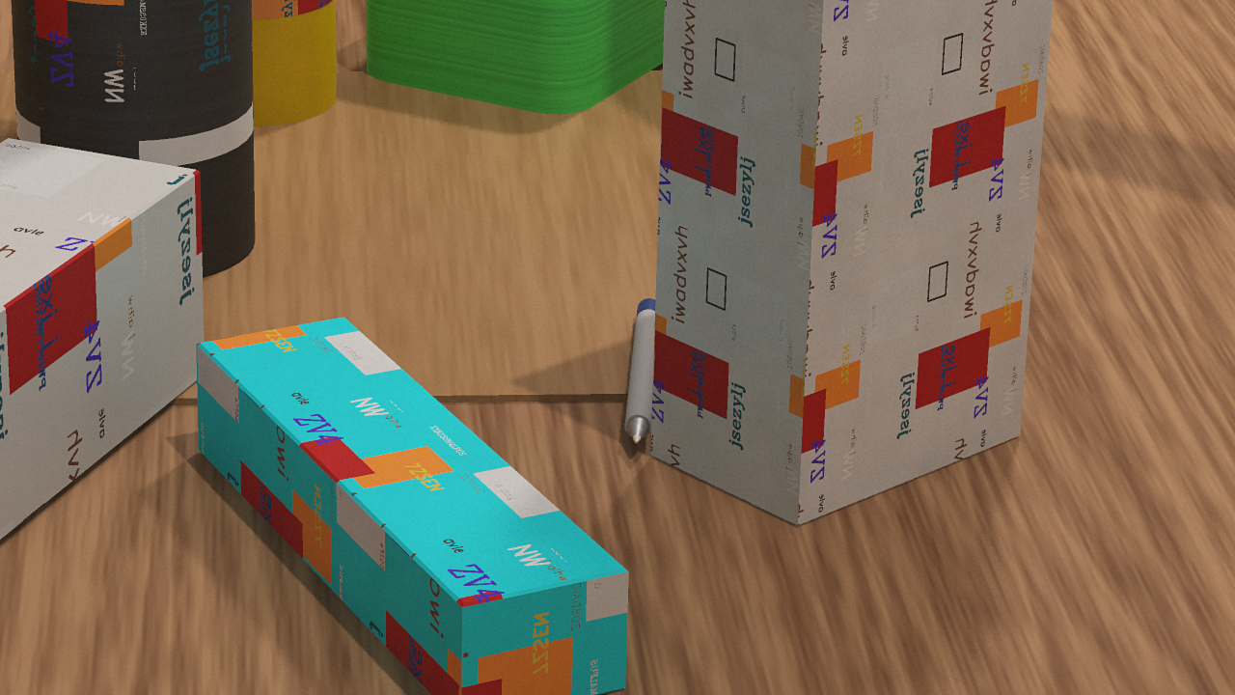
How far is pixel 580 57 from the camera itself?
4.349 feet

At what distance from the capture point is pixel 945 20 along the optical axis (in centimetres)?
100.7

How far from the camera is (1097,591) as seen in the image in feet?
3.284

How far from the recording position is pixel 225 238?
1184 millimetres

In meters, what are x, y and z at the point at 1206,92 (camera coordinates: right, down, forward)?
(0.220, -0.095, 1.377)

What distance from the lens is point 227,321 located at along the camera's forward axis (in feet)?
3.773

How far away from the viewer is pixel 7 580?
99.1cm

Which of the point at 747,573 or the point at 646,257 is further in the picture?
the point at 646,257

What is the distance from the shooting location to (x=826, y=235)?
1001 mm

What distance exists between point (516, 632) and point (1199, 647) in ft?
0.613

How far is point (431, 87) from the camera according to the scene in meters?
1.350

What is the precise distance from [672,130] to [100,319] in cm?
17.0

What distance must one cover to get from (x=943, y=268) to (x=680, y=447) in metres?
0.092

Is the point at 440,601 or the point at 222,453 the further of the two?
the point at 222,453

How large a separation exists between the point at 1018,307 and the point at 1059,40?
378 millimetres

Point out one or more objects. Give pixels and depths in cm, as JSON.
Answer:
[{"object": "pen", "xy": [642, 374], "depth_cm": 110.2}]

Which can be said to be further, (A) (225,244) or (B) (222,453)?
(A) (225,244)

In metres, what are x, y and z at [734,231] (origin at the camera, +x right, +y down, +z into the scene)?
(0.032, -0.032, 1.019)
